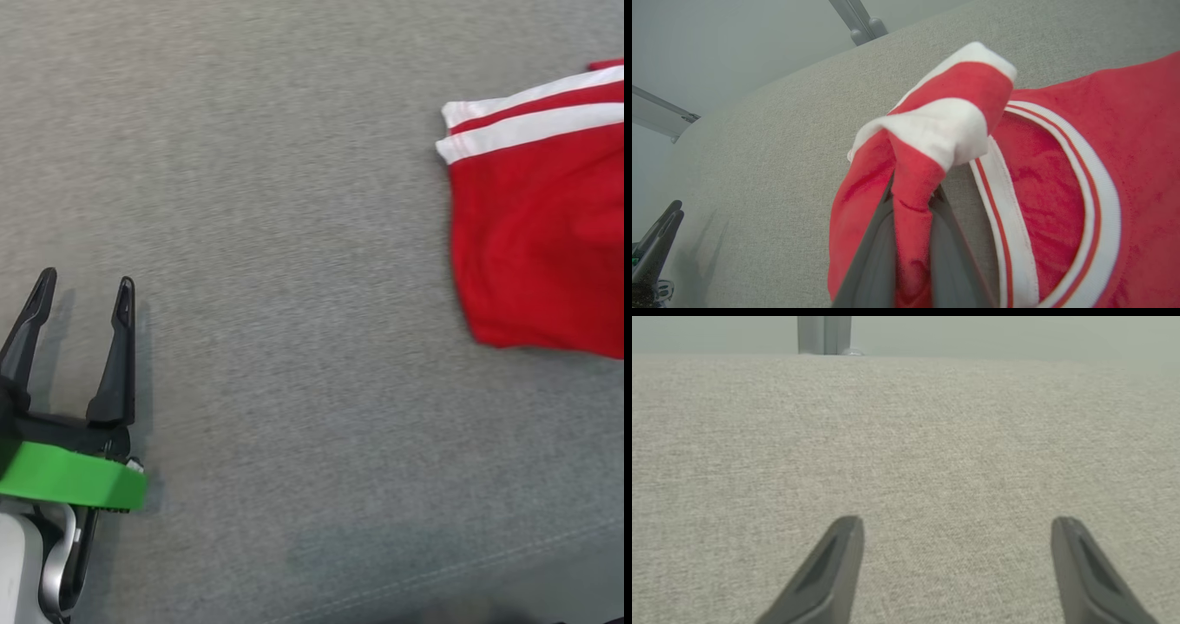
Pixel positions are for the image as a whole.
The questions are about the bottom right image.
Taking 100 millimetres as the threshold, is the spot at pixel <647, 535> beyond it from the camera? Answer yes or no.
yes
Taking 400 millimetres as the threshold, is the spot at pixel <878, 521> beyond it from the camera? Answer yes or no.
no
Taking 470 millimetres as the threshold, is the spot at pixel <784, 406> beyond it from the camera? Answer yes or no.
no
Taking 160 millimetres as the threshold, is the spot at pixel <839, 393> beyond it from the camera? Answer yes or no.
yes
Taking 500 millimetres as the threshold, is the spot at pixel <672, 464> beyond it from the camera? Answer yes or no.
no
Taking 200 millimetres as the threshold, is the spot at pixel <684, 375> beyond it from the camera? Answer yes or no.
yes
